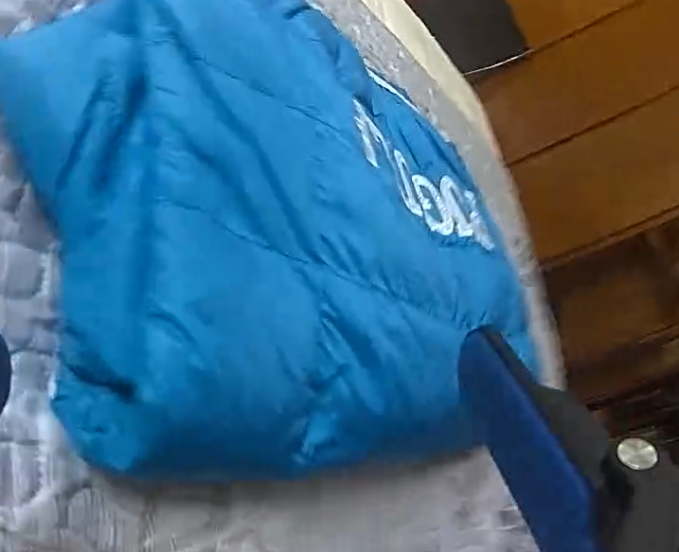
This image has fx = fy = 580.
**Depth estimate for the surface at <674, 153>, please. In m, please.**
1.613 meters or so.

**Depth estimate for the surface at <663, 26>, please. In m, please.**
1.657 meters or so.

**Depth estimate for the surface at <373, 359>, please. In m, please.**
0.217 meters or so.

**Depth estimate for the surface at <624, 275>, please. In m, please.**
1.808 meters or so.

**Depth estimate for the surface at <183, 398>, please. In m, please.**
0.157 meters or so.

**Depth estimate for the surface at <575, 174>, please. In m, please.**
1.791 meters or so.

